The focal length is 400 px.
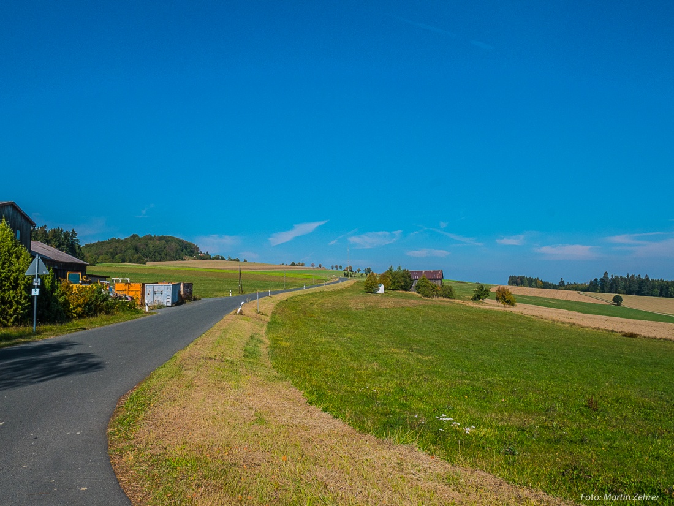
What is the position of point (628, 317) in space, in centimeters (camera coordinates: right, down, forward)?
(5060, 1123, 6894)

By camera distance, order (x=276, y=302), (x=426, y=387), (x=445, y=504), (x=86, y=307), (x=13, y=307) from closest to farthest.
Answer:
(x=445, y=504) < (x=426, y=387) < (x=13, y=307) < (x=86, y=307) < (x=276, y=302)

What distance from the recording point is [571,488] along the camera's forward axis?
5.38 metres

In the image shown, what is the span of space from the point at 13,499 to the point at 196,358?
8.02m

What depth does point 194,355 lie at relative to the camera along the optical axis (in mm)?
12664

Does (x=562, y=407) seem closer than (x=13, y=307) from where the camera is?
Yes

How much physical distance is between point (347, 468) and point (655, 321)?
249 feet

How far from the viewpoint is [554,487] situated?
534 centimetres

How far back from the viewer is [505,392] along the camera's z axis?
40.9 feet

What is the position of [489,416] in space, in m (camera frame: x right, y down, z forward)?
(3.72, 3.98, 9.65)

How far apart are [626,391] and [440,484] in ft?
41.4

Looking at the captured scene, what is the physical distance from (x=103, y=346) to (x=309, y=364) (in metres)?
7.49

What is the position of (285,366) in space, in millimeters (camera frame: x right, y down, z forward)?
(-1763, 3917, 13680)

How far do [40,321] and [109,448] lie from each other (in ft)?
57.5

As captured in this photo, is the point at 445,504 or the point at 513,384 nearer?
the point at 445,504

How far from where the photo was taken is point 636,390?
14.2 metres

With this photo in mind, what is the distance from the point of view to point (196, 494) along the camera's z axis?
453cm

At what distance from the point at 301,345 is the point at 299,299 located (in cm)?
3368

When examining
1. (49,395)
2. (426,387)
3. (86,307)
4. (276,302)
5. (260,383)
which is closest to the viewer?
(49,395)

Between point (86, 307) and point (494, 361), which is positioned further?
point (86, 307)

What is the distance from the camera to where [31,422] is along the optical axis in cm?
653

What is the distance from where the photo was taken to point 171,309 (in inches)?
1282

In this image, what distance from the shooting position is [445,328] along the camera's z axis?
32.4 m
